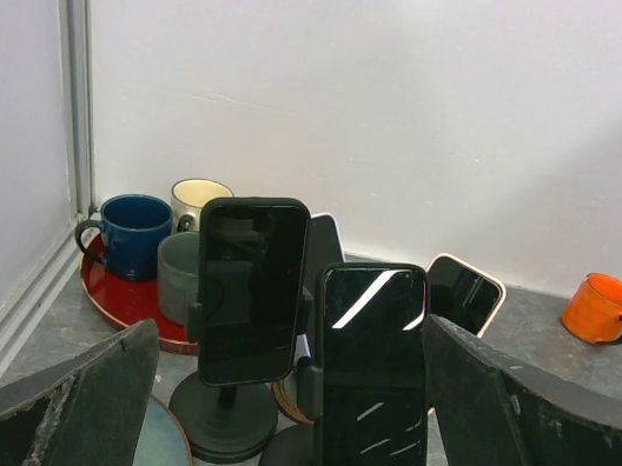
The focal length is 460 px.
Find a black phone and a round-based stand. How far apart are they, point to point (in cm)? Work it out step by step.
Black phone: pixel (255, 288), depth ≈ 32.8 cm
Round-based stand: pixel (224, 418), depth ≈ 45.4 cm
Offset across the image ≈ 13.8 cm
Depth offset = 45.4 - 32.8 = 12.6 cm
Distance = √(offset across the image² + depth offset²) = √(13.8² + 12.6²) = 18.7 cm
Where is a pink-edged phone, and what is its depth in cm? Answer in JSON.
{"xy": [464, 294], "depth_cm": 43.3}
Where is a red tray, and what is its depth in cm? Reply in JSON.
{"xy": [106, 288], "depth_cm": 58.8}
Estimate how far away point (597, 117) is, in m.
0.689
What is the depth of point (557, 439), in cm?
7.4
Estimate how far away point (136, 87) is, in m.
0.674
